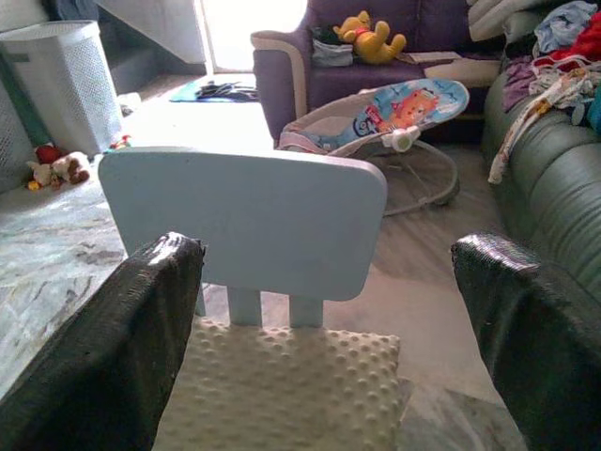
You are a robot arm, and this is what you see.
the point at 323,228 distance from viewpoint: 0.470 m
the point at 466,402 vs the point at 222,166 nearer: The point at 222,166
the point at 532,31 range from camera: 1.251 m
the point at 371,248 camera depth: 0.467 m
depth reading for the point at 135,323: 0.064 m
